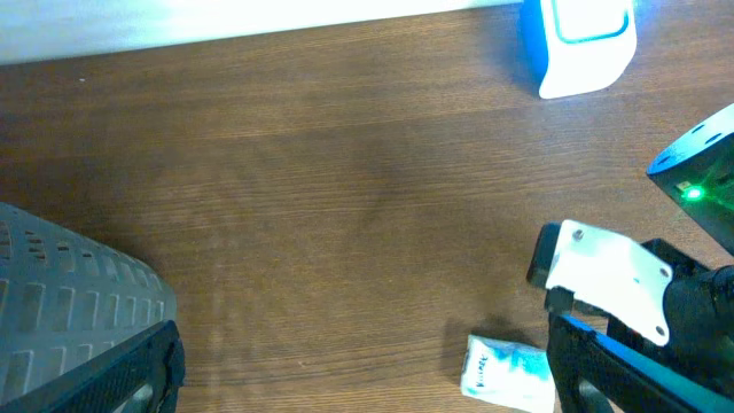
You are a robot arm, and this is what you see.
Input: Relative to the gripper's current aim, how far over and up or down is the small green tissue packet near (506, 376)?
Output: Right 123 mm; down 206 mm
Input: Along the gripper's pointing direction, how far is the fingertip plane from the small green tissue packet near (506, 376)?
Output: 158 mm
